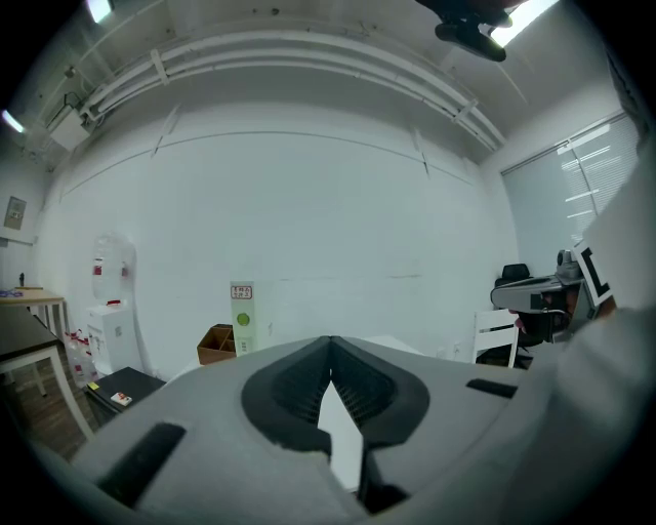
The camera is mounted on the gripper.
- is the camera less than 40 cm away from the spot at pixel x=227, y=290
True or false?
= false
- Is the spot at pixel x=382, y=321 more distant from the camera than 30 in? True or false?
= true
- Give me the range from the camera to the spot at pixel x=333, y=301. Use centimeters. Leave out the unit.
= 92.3
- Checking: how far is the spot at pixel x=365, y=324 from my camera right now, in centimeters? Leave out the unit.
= 95.5
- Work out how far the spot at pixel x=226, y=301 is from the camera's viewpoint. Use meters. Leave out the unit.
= 0.783
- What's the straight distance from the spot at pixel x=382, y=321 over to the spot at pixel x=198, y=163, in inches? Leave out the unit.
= 67.5
